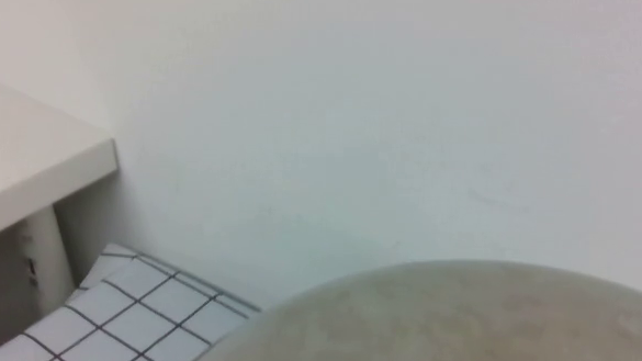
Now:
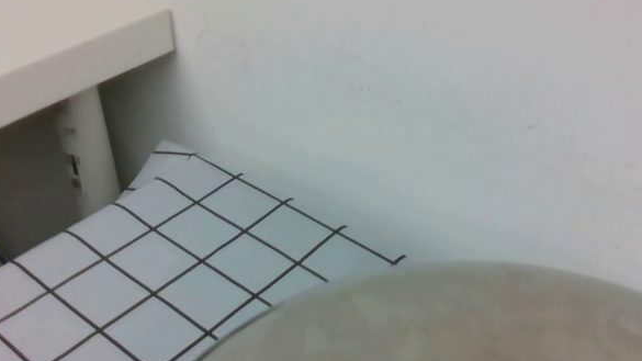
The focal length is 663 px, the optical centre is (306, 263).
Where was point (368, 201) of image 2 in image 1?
[282, 296]
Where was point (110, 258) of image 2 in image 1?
[61, 356]
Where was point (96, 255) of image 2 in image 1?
[49, 354]
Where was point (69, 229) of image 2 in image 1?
[26, 331]
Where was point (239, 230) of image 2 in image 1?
[174, 325]
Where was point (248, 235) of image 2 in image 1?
[181, 329]
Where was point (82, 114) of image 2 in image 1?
[38, 224]
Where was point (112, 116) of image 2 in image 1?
[65, 220]
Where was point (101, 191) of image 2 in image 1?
[56, 288]
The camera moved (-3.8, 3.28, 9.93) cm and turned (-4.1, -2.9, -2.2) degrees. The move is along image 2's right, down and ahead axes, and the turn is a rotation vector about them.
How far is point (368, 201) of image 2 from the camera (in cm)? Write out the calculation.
Match in image 1: (282, 296)
Lens distortion: small
Corrected for the turn = (282, 296) rotated by (4.1, 2.9, 2.2) degrees = (315, 248)
Shift in x = 315 − 368 = -53 px
Pixels from centre = 315 − 306 = 9 px
Depth = (focal length × move right − pixels from centre × move ahead) / shift = (663 × (-3.8) − 9 × 9.93) / (-53) = (-2519.4 − 89.37) / (-53) = -2608.77 / (-53) = 49.2 cm
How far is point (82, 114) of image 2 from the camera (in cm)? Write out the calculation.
Match in image 1: (38, 224)
Lens distortion: small
Corrected for the turn = (38, 224) rotated by (4.1, 2.9, 2.2) degrees = (77, 168)
Shift in y = 168 − 114 = 54 px
Pixels from centre = 168 − 263 = -95 px
Depth = (focal length × move down − pixels from centre × move ahead) / shift = (663 × 3.28 − (-95) × 9.93) / 54 = (2174.64 − (-943.35)) / 54 = 3117.99 / 54 = 57.7 cm
